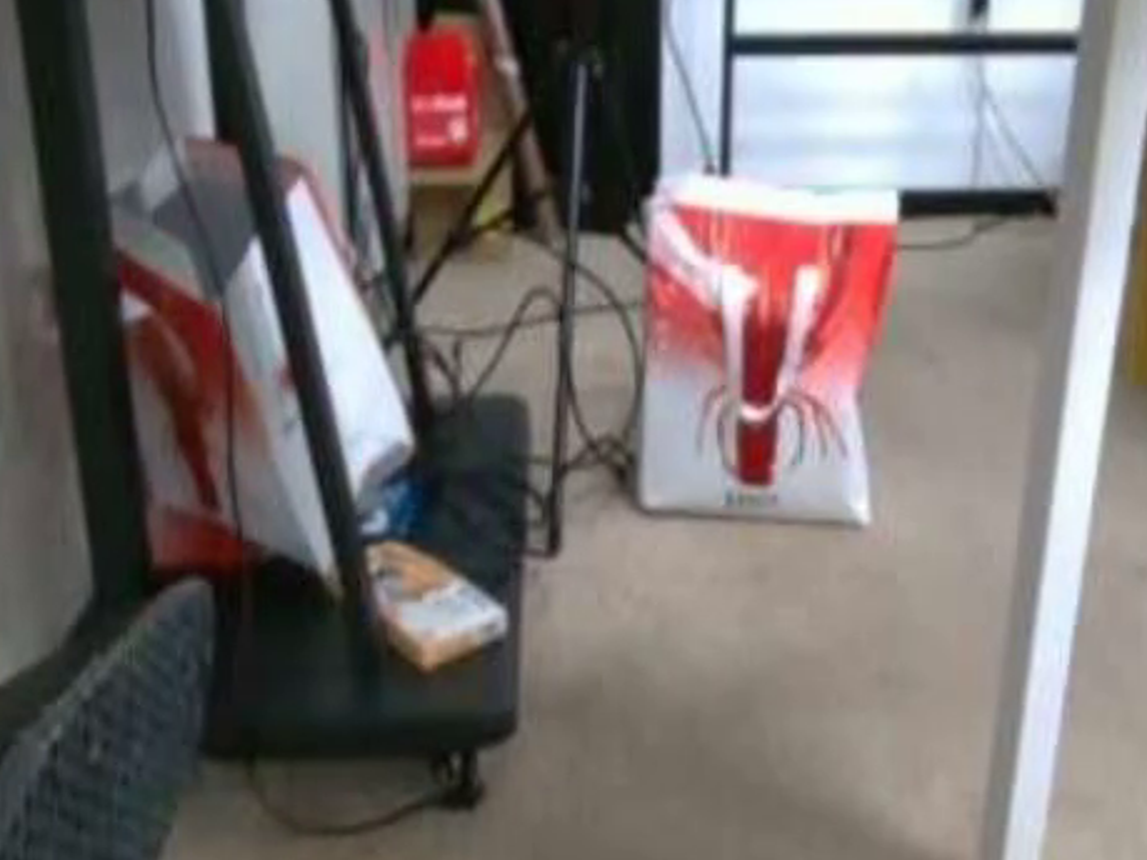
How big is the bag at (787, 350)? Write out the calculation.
Real size ≈ 27.2 cm
Edge pixels: (648, 342), (867, 356)
Size in pixels = √((867 − 648)² + (356 − 342)²) = 219 px
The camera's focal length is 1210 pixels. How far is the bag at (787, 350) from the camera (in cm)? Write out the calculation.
Distance = focal length × real size / size in pixels = 1210 × 27.2 / 219 = 150.3 cm
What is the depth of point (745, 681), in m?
1.257
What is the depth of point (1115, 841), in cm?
103.3
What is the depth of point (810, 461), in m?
1.545
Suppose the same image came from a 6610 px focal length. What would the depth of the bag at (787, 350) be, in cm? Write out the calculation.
Distance = focal length × real size / size in pixels = 6610 × 27.2 / 219 = 821.0 cm
